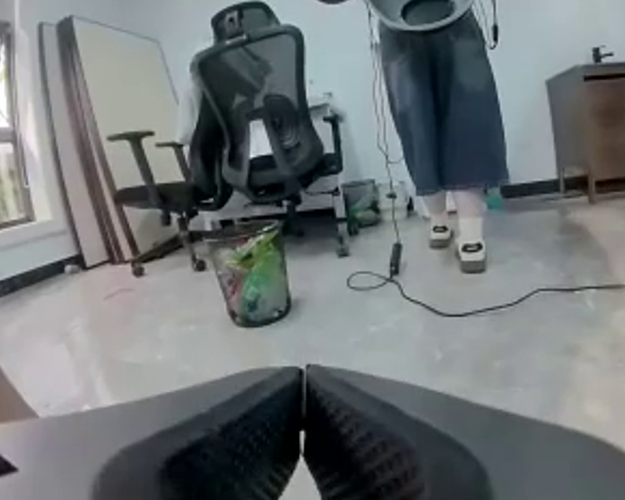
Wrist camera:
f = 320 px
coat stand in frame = no
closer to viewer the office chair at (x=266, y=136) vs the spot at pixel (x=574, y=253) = the spot at pixel (x=574, y=253)
